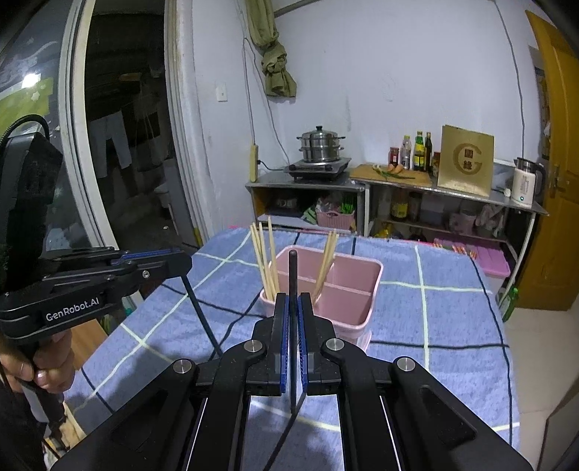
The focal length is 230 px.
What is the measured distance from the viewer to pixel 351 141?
57.64 inches

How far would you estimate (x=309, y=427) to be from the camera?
211 millimetres

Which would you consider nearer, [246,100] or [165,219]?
[246,100]

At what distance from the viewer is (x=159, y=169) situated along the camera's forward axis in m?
2.798

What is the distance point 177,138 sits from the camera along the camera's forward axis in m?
1.126

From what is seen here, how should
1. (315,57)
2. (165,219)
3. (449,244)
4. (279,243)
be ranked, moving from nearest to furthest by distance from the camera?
1. (279,243)
2. (449,244)
3. (315,57)
4. (165,219)

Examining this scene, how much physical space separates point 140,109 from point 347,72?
8.518 feet

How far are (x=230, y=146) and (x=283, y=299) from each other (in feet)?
4.292

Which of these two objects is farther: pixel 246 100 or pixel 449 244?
pixel 246 100

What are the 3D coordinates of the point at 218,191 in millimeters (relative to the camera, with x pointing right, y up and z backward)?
(-407, 255, -1248)

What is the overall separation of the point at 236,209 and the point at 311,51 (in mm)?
1285

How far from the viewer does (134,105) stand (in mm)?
2113

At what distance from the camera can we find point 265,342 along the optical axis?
0.081 meters

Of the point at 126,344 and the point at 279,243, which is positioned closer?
the point at 126,344

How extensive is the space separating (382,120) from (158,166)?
282.1 cm

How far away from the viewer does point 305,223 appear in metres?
1.421

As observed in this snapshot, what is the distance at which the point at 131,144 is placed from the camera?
2.296m

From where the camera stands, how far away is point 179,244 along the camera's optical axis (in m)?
2.198

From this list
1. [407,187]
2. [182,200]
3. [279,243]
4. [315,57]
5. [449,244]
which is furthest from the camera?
[182,200]

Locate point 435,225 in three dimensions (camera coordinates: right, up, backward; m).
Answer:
(0.949, 0.073, -1.266)

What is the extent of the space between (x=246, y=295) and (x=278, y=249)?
18.1 cm

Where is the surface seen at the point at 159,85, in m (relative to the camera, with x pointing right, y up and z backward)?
(-1.587, 1.851, -2.002)

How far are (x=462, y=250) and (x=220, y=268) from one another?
0.661 meters
